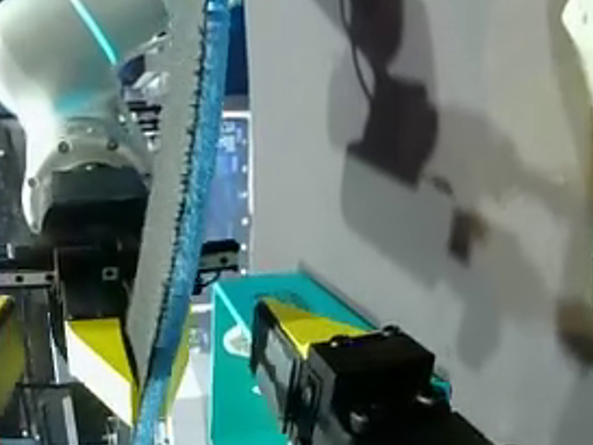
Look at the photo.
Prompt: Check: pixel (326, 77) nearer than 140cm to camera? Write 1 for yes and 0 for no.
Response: 1

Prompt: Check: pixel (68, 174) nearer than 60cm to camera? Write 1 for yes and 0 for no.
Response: 1

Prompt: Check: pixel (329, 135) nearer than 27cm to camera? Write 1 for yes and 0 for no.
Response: 0

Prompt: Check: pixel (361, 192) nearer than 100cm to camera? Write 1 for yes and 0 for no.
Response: 1

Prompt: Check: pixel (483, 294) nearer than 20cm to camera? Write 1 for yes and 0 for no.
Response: 0

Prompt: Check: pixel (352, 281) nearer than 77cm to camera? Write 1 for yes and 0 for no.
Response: 1

